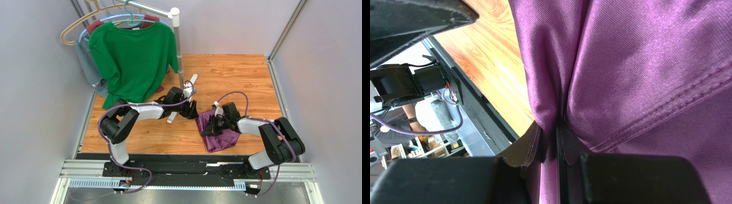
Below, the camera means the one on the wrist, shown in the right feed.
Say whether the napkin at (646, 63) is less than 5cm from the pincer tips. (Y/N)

N.

